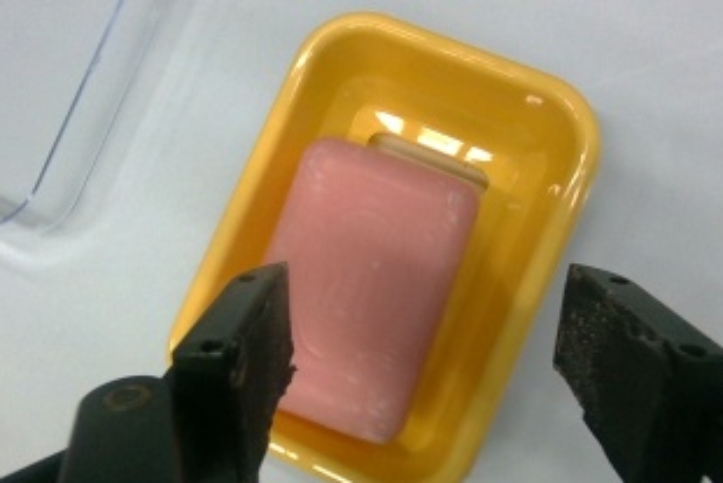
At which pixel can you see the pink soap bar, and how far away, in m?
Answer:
(376, 285), 0.14 m
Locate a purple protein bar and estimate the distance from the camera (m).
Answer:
can't see any purple protein bar
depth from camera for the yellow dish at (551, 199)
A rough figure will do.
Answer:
approximately 0.15 m
